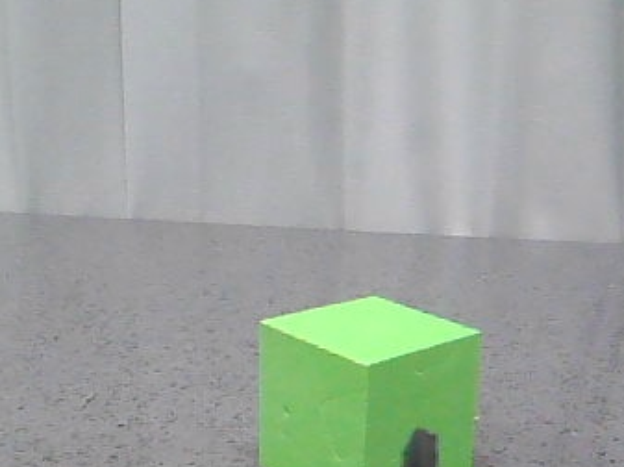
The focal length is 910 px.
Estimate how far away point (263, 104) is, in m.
0.755
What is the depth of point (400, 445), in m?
0.324
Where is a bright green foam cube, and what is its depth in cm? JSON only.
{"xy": [365, 404], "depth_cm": 30.6}
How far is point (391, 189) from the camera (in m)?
0.780
